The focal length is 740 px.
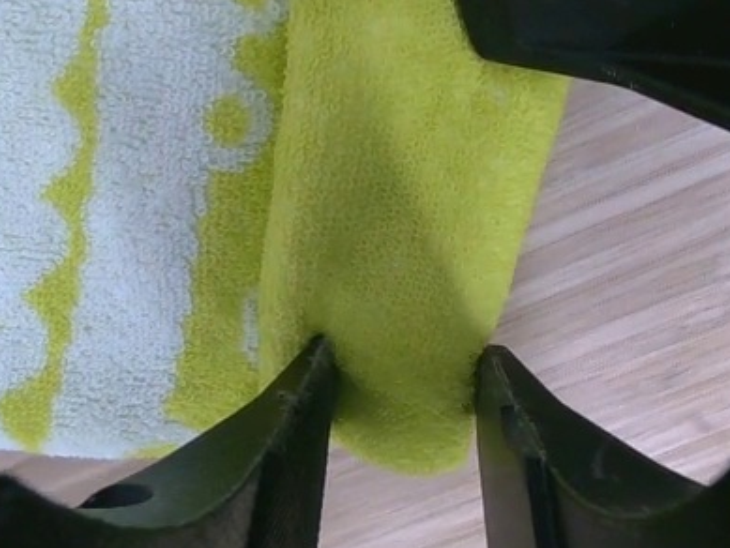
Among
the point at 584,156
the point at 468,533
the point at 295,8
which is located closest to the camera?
the point at 295,8

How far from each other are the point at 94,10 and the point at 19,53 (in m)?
0.01

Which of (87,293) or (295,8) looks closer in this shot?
(295,8)

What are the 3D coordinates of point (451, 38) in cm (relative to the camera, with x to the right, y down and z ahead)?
(1.4, -3.7, 11.5)

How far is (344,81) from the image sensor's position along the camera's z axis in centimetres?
11.8

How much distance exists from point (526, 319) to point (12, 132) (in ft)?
0.34

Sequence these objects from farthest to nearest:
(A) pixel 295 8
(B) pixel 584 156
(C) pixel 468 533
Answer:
(C) pixel 468 533 → (B) pixel 584 156 → (A) pixel 295 8

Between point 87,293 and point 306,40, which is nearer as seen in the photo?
point 306,40

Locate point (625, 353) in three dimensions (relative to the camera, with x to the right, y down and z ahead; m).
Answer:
(0.057, 0.017, 0.157)

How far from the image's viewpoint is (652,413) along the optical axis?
0.537 ft

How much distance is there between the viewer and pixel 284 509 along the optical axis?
9.3 centimetres

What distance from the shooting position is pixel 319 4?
4.47 inches

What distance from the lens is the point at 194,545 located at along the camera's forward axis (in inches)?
2.21

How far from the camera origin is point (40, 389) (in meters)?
0.15

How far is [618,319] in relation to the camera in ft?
0.50

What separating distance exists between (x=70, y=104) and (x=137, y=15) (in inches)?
0.76

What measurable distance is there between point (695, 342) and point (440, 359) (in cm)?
6.0

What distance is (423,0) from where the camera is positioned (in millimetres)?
112

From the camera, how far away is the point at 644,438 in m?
0.17

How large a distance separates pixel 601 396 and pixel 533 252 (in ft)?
0.13

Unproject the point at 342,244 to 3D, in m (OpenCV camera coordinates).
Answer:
(-0.004, -0.005, 0.132)

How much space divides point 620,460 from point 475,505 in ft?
0.32

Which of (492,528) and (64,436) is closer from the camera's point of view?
(492,528)
